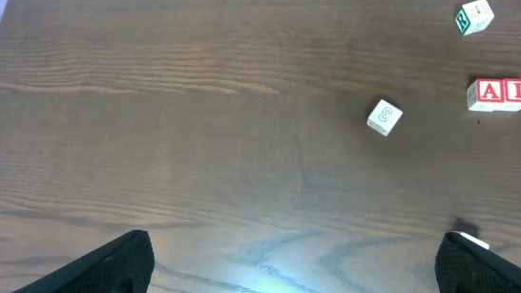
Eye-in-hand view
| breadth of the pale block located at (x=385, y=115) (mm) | 29 |
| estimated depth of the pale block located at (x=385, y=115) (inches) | 14.7 |
